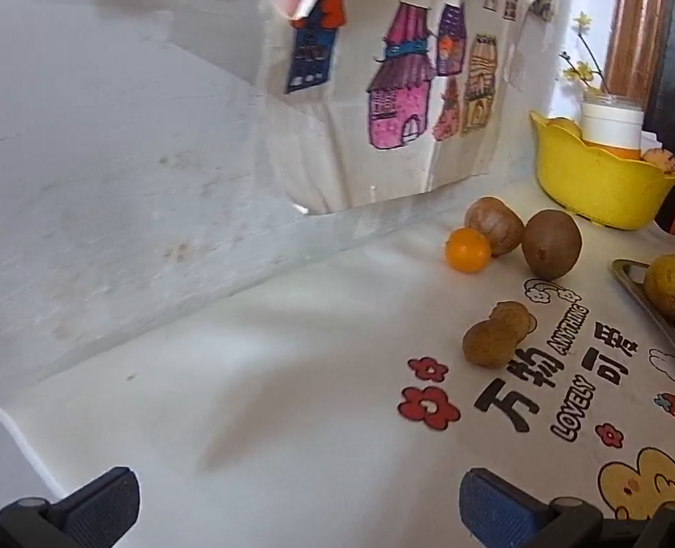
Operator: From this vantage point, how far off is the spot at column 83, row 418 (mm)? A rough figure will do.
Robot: 189 millimetres.
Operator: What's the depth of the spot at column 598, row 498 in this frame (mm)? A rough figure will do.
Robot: 194 millimetres.
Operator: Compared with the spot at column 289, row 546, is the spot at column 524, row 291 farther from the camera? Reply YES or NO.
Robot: YES.
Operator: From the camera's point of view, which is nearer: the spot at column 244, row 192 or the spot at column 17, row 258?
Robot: The spot at column 17, row 258.
